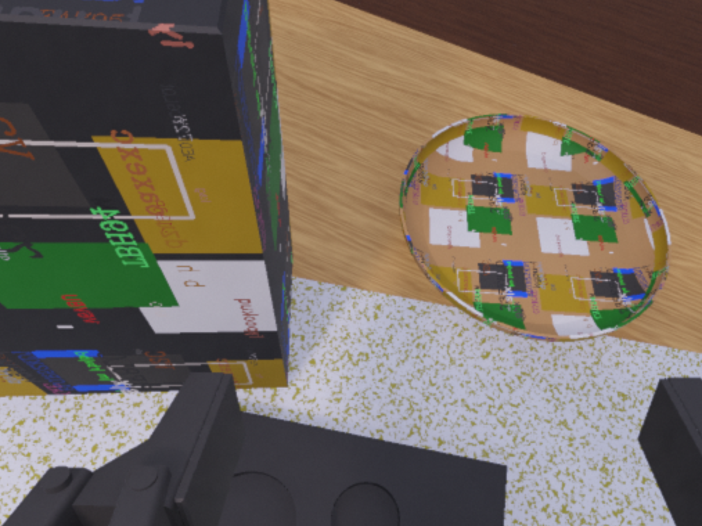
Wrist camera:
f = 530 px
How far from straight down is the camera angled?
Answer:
32°.
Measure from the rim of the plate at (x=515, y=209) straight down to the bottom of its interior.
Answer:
1.7 cm.
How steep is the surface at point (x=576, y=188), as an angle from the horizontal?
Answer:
0°.
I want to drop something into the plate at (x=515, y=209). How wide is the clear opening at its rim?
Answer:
15.4 cm.
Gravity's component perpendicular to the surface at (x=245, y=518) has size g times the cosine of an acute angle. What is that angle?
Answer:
0°.
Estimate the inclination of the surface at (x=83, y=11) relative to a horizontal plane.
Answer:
1°.
